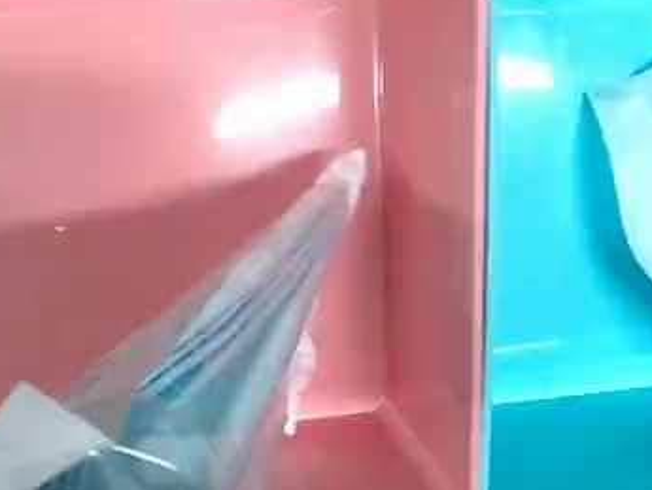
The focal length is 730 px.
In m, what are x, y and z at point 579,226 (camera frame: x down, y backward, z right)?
(-0.008, -0.390, 0.128)

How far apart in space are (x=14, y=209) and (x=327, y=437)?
18.7 centimetres

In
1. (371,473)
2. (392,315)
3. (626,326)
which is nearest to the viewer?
(371,473)

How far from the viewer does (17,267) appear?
0.335 m

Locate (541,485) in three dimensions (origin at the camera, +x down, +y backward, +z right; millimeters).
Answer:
(107, -325, 95)

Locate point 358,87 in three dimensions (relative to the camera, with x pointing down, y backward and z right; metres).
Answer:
(-0.072, -0.353, 0.014)

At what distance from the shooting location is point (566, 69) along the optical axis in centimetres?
37.3

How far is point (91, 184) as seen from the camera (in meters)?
0.336

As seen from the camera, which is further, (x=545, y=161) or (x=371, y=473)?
(x=545, y=161)

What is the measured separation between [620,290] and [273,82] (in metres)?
0.213

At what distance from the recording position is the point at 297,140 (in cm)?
35.2

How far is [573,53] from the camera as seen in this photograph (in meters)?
0.373

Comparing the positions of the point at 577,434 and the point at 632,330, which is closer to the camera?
the point at 577,434

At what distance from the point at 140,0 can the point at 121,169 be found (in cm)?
7.3

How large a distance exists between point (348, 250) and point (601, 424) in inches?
6.22

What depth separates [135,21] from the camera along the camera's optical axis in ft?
1.076

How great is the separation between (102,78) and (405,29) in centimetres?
13.3

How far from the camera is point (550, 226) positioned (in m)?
0.387

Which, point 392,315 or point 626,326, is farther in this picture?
point 626,326

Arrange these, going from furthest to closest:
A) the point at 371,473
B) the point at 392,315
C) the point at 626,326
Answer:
the point at 626,326 → the point at 392,315 → the point at 371,473

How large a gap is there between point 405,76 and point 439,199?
0.196ft

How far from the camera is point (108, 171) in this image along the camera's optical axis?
0.336 meters

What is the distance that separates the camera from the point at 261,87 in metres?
0.344
